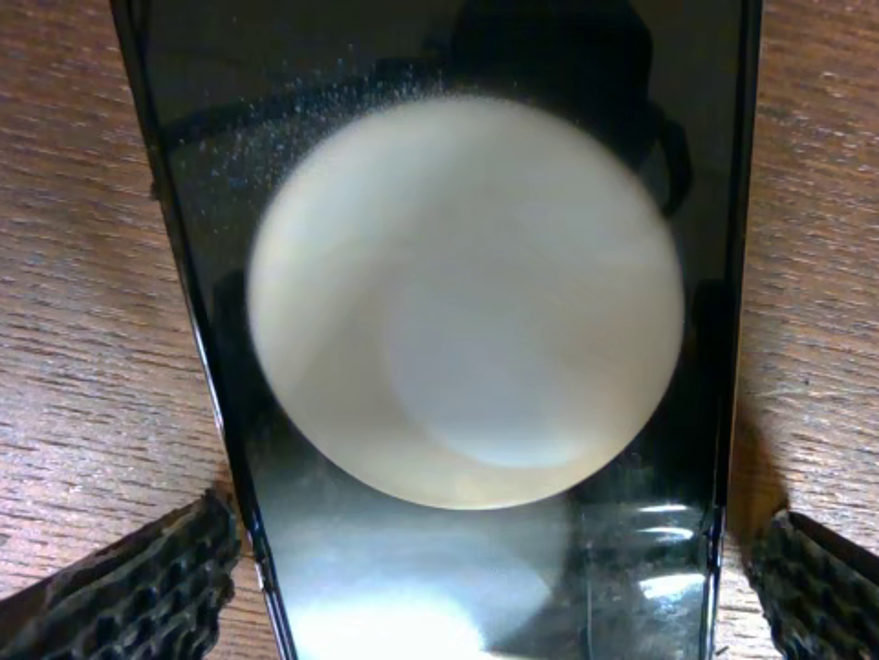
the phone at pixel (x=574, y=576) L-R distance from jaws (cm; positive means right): 1.2
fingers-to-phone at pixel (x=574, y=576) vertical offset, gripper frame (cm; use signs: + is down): 0.8
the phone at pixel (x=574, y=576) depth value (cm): 9.9
